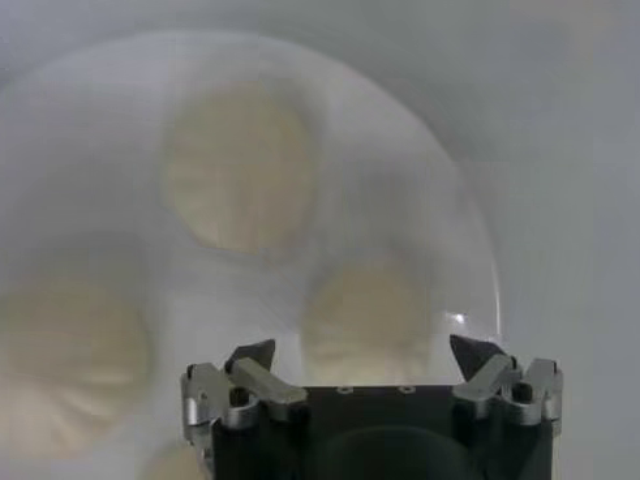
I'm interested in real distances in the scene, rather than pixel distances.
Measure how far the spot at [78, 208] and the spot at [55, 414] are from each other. Straight line: 4.1 inches.
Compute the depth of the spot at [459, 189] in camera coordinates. The camera is 9.9 inches from the spot at [459, 189].
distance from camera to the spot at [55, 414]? Estimated at 8.7 inches.
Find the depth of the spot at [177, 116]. The depth is 8.9 inches.
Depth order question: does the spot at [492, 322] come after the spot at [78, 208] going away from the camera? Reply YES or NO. YES.
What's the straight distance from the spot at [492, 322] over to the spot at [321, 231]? The distance is about 4.8 inches.
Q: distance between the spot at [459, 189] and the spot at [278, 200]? I get 4.2 inches.
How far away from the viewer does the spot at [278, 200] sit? About 9.6 inches from the camera.
